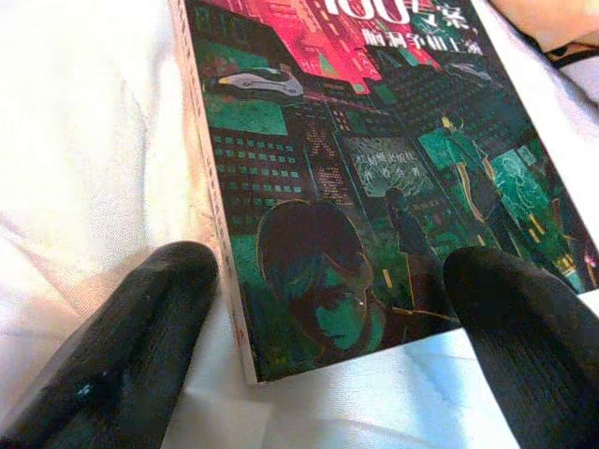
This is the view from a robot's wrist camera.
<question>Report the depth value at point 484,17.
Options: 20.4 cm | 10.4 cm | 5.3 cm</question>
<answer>20.4 cm</answer>
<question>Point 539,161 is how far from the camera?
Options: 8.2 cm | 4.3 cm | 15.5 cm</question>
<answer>15.5 cm</answer>
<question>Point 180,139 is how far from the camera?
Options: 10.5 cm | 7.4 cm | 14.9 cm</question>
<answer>10.5 cm</answer>
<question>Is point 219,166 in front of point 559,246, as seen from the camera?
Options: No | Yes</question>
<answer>Yes</answer>
